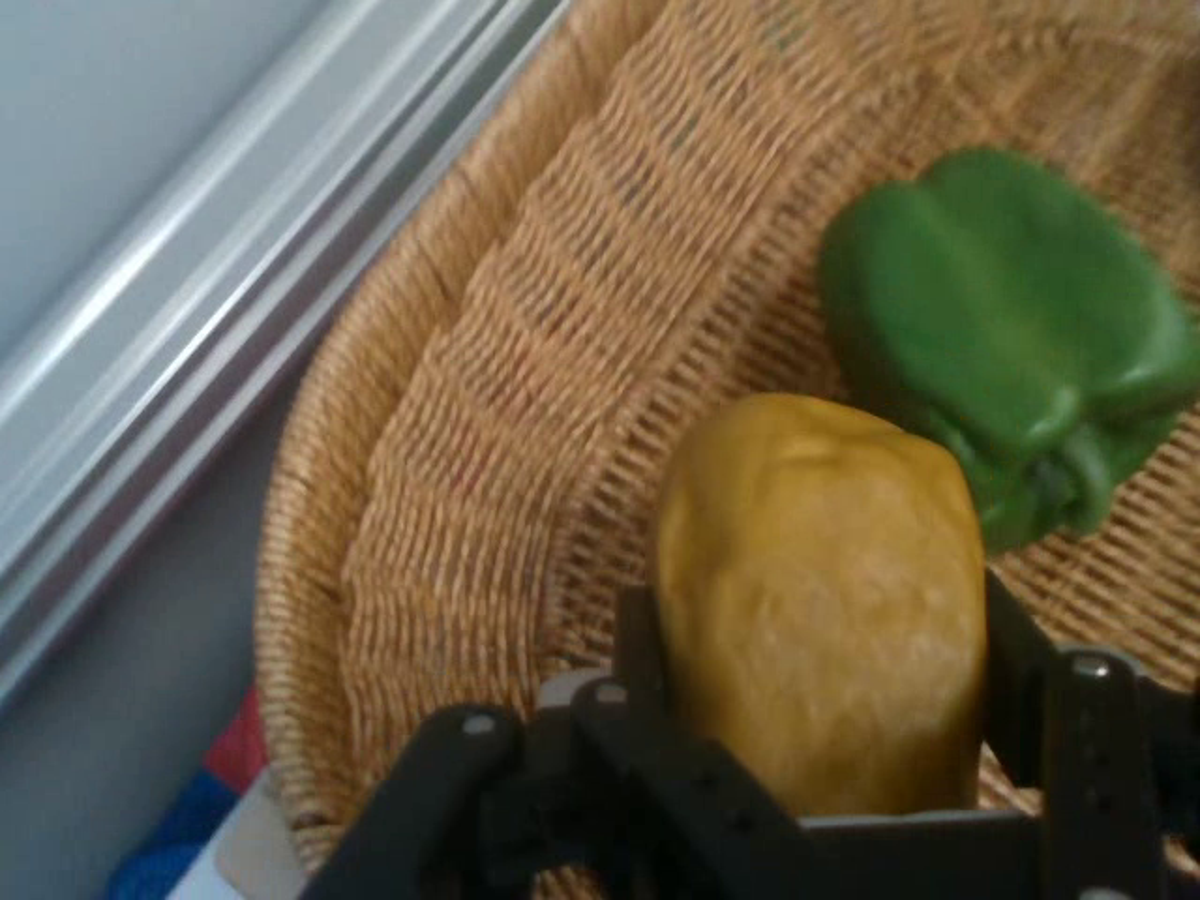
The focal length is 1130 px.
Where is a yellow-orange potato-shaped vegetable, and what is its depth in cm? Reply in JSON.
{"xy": [820, 593], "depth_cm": 15.0}
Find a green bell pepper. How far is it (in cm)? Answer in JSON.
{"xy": [1005, 340], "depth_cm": 23.2}
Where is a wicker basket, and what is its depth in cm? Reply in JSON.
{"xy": [471, 432], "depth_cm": 29.0}
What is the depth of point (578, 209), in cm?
30.4
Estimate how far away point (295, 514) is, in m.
0.256
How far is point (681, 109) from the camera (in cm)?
31.9
